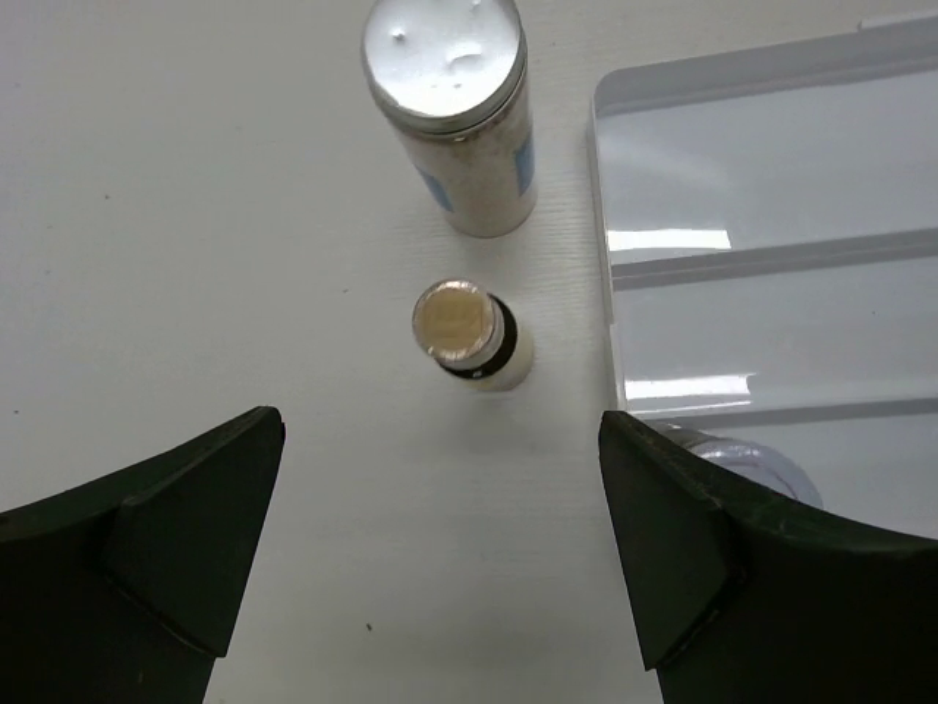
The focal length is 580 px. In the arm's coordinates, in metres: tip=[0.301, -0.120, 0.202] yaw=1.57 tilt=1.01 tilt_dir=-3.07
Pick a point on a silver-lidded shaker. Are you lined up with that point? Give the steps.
Silver-lidded shaker: pixel (444, 62)
Spot straight below the gripper: (489, 426)
Gap right in the image ≈ -0.003 m
Gap up in the image ≈ 0.124 m
Image right, in the arm's axes = (cos(yaw), sin(yaw)) = (cos(1.57), sin(1.57)) = (0.001, 1.000)
Image up, in the arm's axes = (-sin(yaw), cos(yaw)) = (-1.000, 0.001)
Move = gap right × image right + gap up × image up = -0.003 × (0.001, 1.000) + 0.124 × (-1.000, 0.001) = (-0.124, -0.003) m
New position = tip + move = (0.301, -0.120) + (-0.124, -0.003) = (0.177, -0.123) m
Distance to move = √((-0.124)² + (-0.003)²) = 0.124 m
Lined up (within 0.02 m)? 0.124 ≥ 0.02, so no
